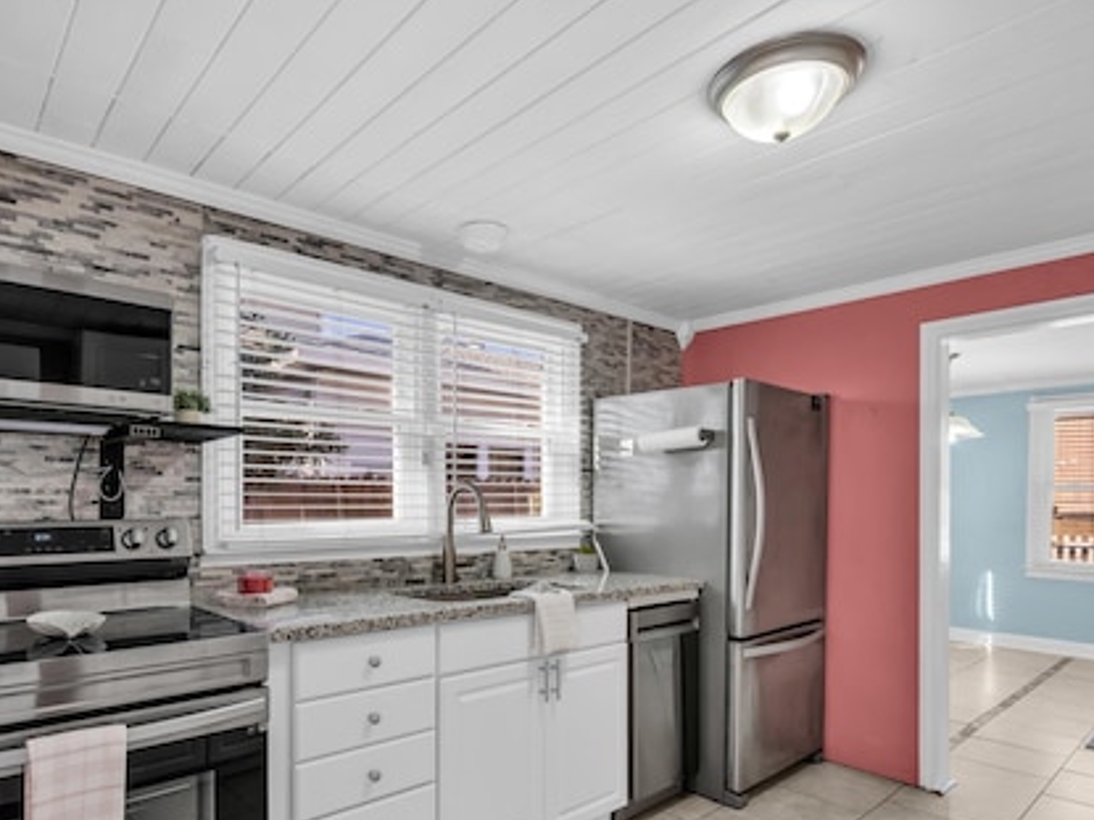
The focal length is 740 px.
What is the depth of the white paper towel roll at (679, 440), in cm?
324.2
